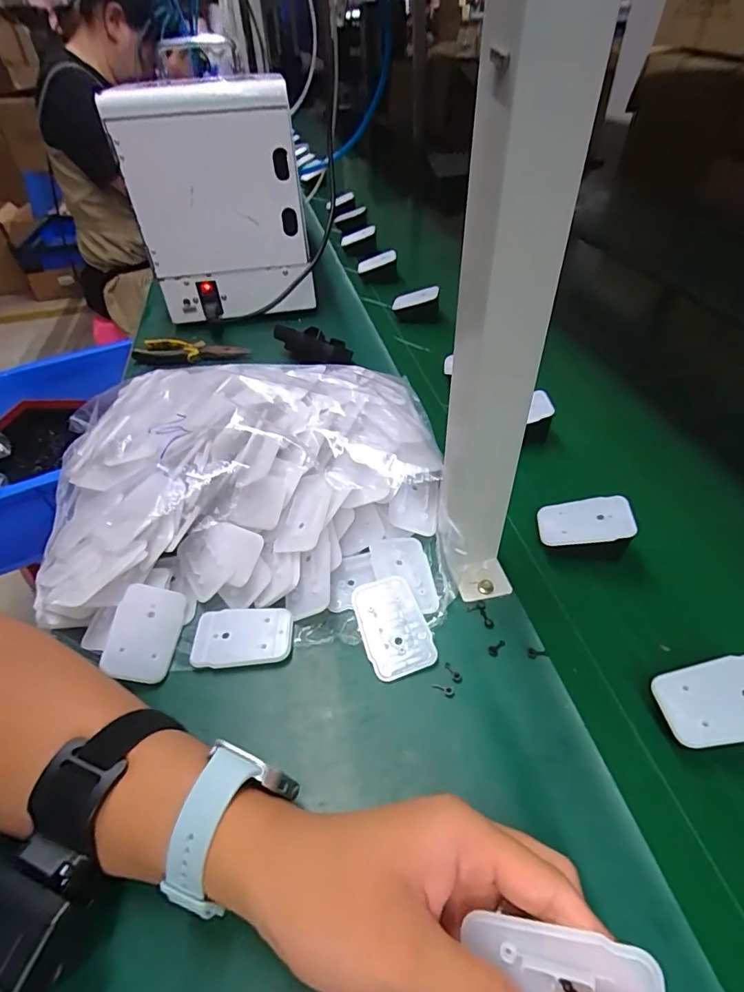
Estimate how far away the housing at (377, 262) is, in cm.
82.6
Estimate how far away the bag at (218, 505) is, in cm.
40.1
